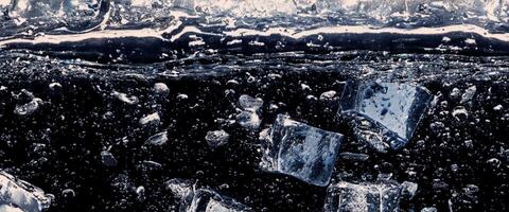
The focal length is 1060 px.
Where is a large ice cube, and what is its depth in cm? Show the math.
Position in the image: (385, 111)
Edge pixels: (339, 109), (423, 113)
Size in pixels = √((423 - 339)² + (113 - 109)²) = 84 px
Physical size ≈ 3.2 cm
Distance from the camera = focal length × physical size / size in pixels = 1060 × 3.2 / 84 = 40.4 cm
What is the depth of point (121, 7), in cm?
40.5
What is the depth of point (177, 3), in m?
0.41
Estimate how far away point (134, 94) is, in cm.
41.0
